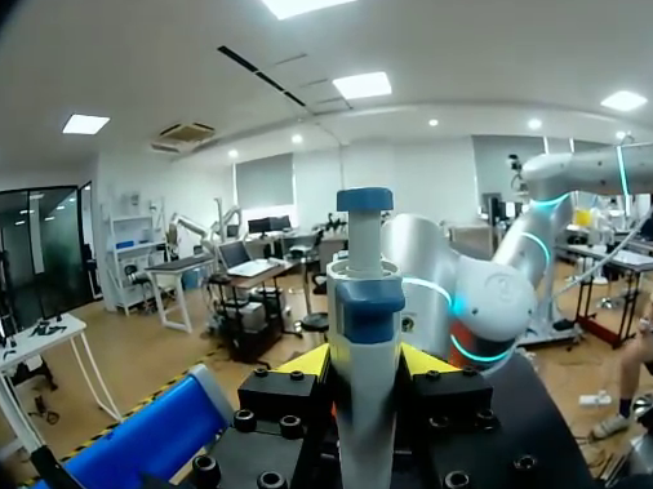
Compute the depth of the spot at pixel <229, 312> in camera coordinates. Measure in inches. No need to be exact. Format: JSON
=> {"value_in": 97}
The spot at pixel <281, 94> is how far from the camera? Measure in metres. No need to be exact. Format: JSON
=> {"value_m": 2.91}
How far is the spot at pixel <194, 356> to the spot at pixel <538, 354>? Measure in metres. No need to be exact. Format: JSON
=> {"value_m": 2.96}
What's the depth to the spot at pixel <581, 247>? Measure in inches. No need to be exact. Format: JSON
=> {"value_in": 69}
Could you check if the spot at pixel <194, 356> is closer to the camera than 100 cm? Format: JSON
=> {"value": false}
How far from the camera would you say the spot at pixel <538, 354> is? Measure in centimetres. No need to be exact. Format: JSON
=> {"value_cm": 151}
